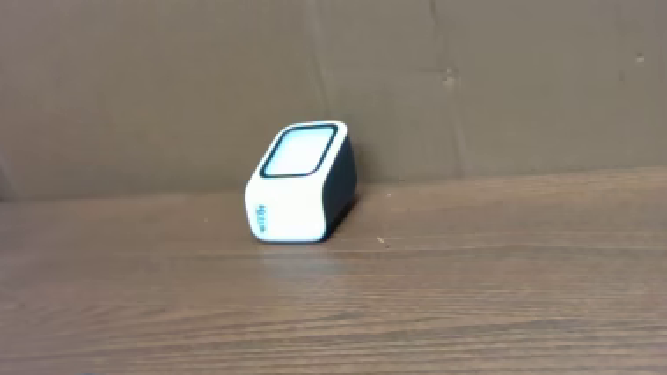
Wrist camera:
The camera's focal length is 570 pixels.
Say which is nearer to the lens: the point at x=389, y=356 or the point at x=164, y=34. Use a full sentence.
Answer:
Looking at the point at x=389, y=356 and the point at x=164, y=34, the camera sits closer to the point at x=389, y=356.
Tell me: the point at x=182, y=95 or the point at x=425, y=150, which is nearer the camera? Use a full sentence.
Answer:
Comparing the point at x=182, y=95 with the point at x=425, y=150, the nearer to the camera is the point at x=425, y=150.
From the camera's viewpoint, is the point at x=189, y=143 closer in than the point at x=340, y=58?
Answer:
No
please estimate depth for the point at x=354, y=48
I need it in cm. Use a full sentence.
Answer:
Relative to the camera, the point at x=354, y=48 sits at a depth of 64.3 cm.
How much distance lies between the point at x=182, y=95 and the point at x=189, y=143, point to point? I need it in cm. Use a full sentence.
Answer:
The 3D distance between the point at x=182, y=95 and the point at x=189, y=143 comes to 6.8 cm.
